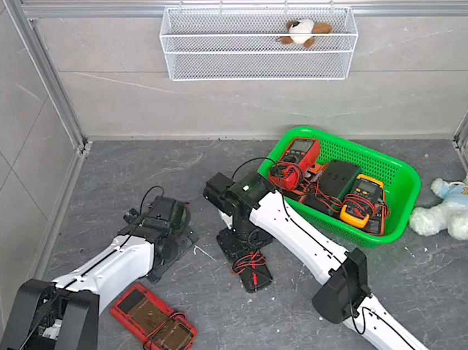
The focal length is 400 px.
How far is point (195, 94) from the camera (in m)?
1.152
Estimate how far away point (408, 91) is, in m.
1.137
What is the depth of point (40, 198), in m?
1.048
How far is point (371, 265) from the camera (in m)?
0.961
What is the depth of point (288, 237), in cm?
70.3
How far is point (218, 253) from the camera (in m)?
0.982
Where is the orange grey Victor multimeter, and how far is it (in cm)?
(378, 214), 99.6 cm
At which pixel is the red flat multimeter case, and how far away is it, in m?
(166, 333), 0.821 m
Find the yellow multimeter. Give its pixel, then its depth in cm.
(366, 208), 95.7 cm
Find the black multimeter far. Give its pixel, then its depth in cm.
(337, 178), 103.4 cm
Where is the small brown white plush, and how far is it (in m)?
(299, 31), 0.882 m
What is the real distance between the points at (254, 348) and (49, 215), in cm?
67.3
